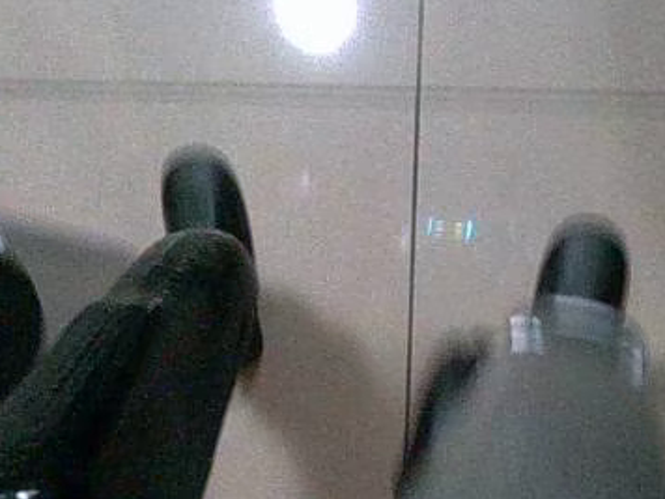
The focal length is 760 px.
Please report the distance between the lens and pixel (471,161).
approximately 60 centimetres

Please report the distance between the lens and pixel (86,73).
approximately 68 centimetres

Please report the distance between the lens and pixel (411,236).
approximately 62 centimetres

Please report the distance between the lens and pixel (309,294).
approximately 64 centimetres

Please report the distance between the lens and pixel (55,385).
approximately 7 centimetres

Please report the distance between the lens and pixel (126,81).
approximately 67 centimetres

